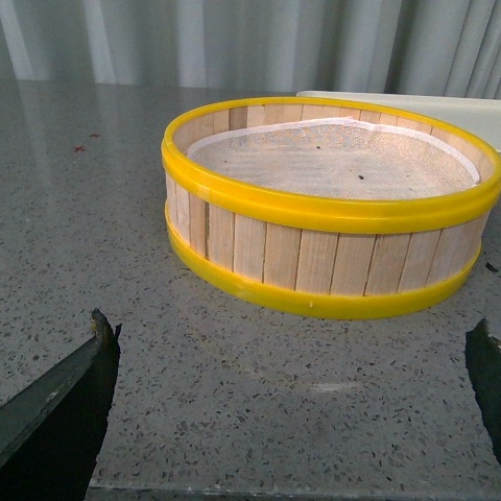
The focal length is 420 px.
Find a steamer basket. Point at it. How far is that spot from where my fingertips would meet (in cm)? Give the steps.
Where the fingertips would meet: at (287, 344), depth ≈ 10.2 cm
Steamer basket: at (287, 251), depth ≈ 20.8 cm
Forward = object depth - fingertip depth = 20.8 - 10.2 = 10.6 cm
Right of the fingertips ≈ 0.9 cm
Down from the fingertips ≈ -2.4 cm
Distance = √(forward² + right² + down²) = √(10.6² + 0.9² + (-2.4)²) = 10.9 cm
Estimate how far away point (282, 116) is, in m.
0.372
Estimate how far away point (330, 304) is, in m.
0.217
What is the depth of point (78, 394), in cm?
7.9
